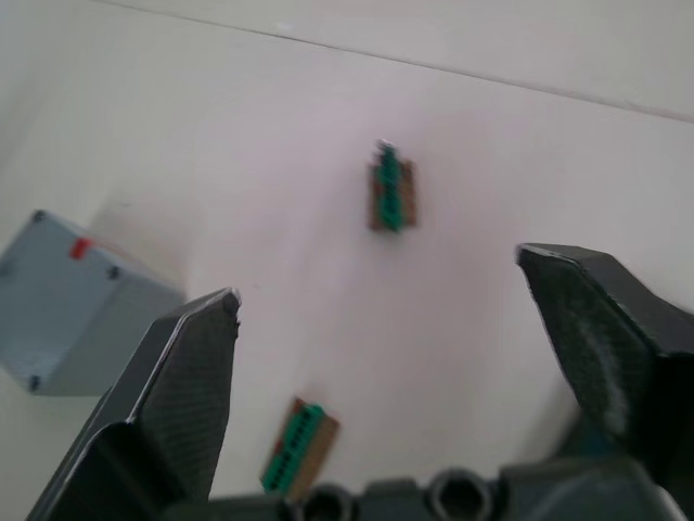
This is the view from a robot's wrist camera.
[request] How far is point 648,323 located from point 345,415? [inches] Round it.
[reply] 6 inches
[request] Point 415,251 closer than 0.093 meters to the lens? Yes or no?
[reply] no
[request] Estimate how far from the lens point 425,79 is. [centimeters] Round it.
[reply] 26 centimeters
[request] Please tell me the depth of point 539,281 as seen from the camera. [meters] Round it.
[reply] 0.09 meters
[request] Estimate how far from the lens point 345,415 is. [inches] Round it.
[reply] 8 inches
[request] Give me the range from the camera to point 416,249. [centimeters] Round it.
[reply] 22 centimeters
